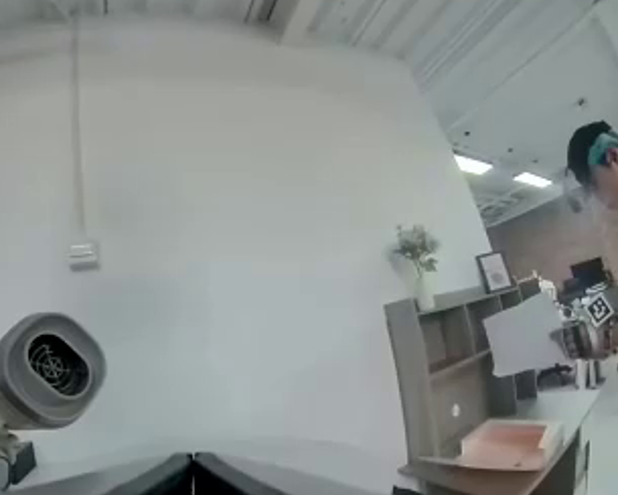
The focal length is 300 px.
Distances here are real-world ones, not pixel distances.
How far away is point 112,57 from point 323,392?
1527 mm

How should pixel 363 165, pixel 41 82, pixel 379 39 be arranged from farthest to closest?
pixel 379 39
pixel 363 165
pixel 41 82

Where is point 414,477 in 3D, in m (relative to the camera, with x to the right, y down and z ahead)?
(0.451, 0.802, 0.994)

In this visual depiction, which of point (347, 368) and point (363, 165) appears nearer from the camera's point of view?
point (347, 368)

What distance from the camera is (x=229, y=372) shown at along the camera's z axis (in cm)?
81.7

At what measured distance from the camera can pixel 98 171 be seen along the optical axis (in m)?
0.824

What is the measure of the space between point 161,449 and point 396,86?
2217mm

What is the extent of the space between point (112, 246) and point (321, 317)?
710mm

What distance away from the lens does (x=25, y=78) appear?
80.3 centimetres

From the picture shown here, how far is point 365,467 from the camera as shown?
949 mm

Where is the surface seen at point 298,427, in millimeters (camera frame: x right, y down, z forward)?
(-1, 545, 871)

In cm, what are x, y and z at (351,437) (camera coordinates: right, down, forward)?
(18.0, 61.7, 95.6)

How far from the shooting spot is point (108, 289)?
2.355 feet

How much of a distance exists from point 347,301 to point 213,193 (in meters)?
0.595

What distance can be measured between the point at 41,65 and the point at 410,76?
85.26 inches

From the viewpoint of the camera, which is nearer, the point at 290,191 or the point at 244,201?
the point at 244,201

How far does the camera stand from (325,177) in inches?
50.67

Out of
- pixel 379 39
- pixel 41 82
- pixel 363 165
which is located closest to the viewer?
pixel 41 82

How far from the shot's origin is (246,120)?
120.3 cm

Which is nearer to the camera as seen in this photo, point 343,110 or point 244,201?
point 244,201

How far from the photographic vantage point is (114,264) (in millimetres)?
751

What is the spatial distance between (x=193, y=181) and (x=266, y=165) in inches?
11.68

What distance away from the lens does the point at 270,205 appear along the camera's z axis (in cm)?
109.7
